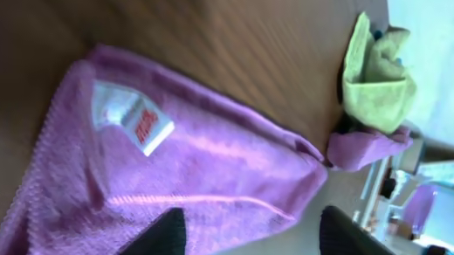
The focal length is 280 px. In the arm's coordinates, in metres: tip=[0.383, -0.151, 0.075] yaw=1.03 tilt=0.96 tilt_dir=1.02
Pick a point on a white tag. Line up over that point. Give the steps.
White tag: at (124, 108)
Going straight down, the gripper lands at: (109, 145)
Error right in the image ≈ 0.008 m
Error up in the image ≈ 0.018 m
Image right, in the arm's axes = (cos(yaw), sin(yaw)) = (cos(1.03), sin(1.03)) = (0.515, 0.857)
Image up, in the arm's axes = (-sin(yaw), cos(yaw)) = (-0.857, 0.515)
Move = error right · image right + error up · image up = 0.008 · (0.515, 0.857) + 0.018 · (-0.857, 0.515) = (-0.011, 0.016) m
Goal = tip + move = (0.383, -0.151) + (-0.011, 0.016) = (0.372, -0.135) m
Length of the move = √((-0.011)² + 0.016²) = 0.019 m
Lined up to begin with (within 0.02 m)? 0.019 < 0.02, so yes
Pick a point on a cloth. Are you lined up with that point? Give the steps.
Cloth: at (378, 83)
Going straight down, the gripper lands at: (109, 145)
Error right in the image ≈ 0.375 m
Error up in the image ≈ -0.062 m (as if seen from straight overhead; perspective puts the point's pixel above the landing spot)
Image right, in the arm's axes = (cos(yaw), sin(yaw)) = (cos(1.03), sin(1.03)) = (0.515, 0.857)
Image up, in the arm's axes = (-sin(yaw), cos(yaw)) = (-0.857, 0.515)
Move = error right · image right + error up · image up = 0.375 · (0.515, 0.857) + (-0.062) · (-0.857, 0.515) = (0.246, 0.289) m
Goal = tip + move = (0.383, -0.151) + (0.246, 0.289) = (0.629, 0.138) m
Length of the move = √(0.246² + 0.289²) = 0.380 m
Lined up (within 0.02 m)? 0.380 ≥ 0.02, so no
